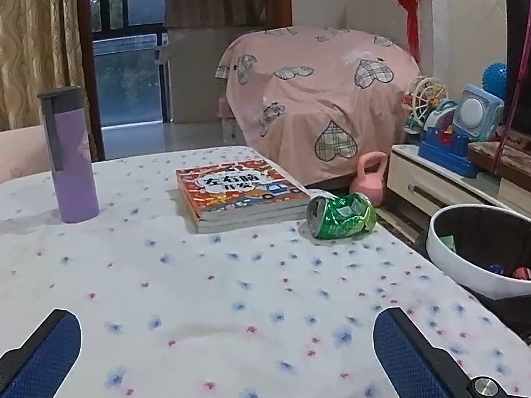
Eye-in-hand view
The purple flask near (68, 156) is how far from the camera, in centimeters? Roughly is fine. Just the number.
46

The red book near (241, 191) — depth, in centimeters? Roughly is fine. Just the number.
52

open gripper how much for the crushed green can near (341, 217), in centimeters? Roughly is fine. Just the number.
9

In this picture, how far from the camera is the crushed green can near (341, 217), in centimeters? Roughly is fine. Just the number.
43

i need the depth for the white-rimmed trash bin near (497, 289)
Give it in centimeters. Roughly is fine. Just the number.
29

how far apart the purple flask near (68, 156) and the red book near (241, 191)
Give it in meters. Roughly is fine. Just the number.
0.25

